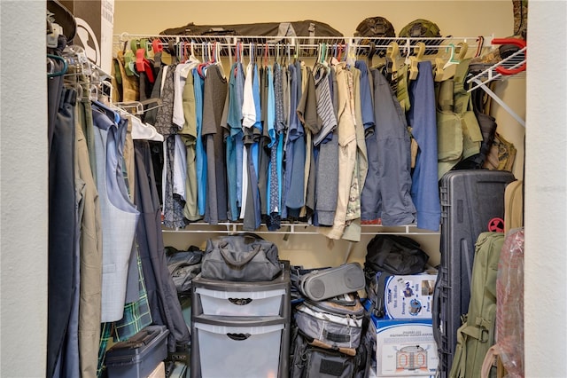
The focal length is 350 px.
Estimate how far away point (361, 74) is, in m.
1.719
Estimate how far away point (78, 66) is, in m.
1.032
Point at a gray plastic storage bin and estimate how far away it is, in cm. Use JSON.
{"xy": [242, 297], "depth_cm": 163.3}
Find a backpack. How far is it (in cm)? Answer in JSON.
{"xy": [332, 322], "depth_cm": 170.5}
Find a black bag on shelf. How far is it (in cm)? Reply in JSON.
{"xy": [259, 30], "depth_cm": 199.5}
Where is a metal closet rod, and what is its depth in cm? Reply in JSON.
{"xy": [300, 41], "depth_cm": 198.6}
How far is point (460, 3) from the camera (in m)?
2.122
